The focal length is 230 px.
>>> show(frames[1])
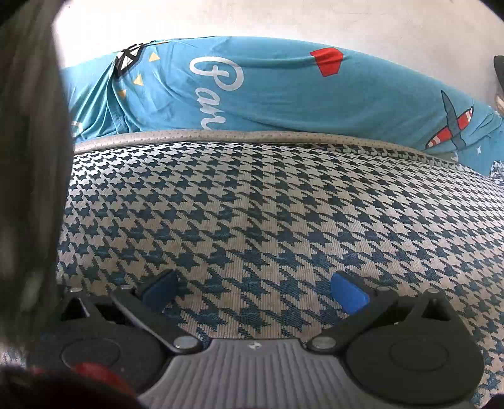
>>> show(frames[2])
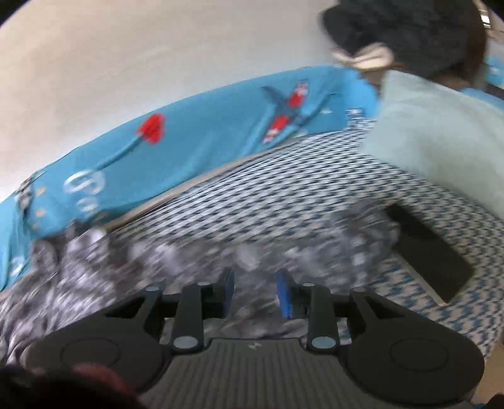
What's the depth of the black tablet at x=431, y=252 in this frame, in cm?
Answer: Approximately 22.8 centimetres
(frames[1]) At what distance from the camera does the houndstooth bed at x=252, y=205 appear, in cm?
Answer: Approximately 20.1 centimetres
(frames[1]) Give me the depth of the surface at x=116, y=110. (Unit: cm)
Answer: Approximately 30.4 centimetres
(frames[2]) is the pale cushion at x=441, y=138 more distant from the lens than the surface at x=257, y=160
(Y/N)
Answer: N
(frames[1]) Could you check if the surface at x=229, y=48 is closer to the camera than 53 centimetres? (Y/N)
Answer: Y
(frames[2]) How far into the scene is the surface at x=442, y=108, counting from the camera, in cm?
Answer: Approximately 29.5 centimetres
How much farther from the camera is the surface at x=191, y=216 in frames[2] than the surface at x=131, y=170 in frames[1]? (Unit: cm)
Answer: 13.6 centimetres
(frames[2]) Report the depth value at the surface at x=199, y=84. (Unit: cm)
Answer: Approximately 46.6 centimetres
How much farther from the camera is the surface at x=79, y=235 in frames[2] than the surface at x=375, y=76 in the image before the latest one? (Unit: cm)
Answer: 6.0 centimetres
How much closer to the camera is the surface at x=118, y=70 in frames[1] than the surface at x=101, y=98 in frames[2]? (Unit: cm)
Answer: 10.2 centimetres
